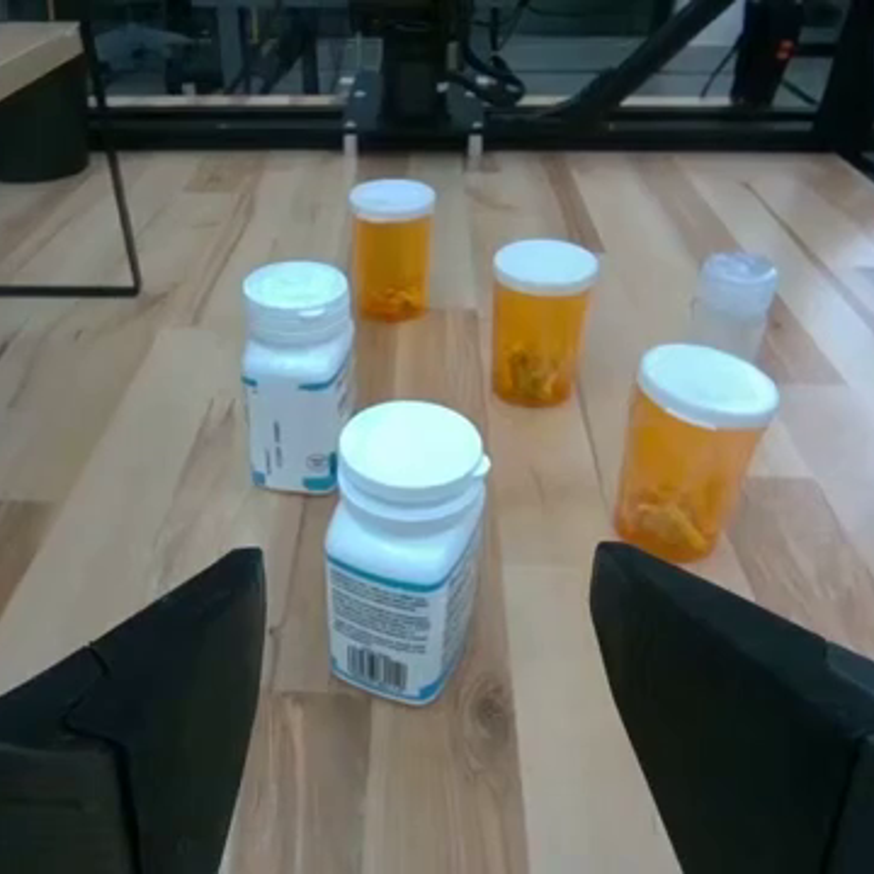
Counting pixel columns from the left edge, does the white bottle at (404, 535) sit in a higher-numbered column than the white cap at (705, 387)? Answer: No.
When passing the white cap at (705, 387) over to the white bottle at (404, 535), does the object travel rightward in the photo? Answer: No.
